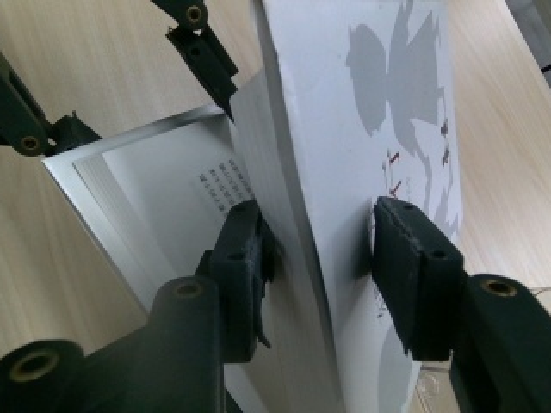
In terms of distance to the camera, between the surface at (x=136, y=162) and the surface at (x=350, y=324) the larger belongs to the surface at (x=136, y=162).
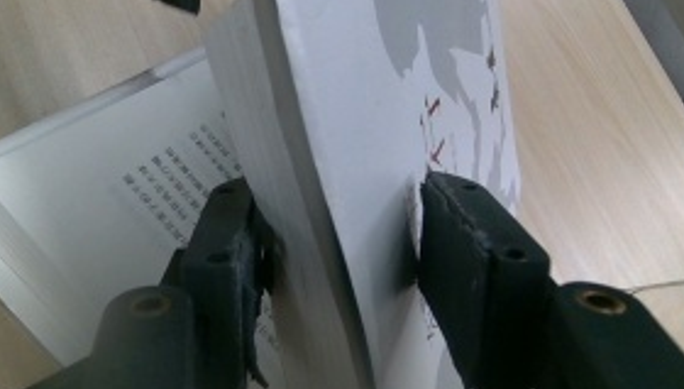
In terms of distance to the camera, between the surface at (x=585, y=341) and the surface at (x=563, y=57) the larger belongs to the surface at (x=563, y=57).
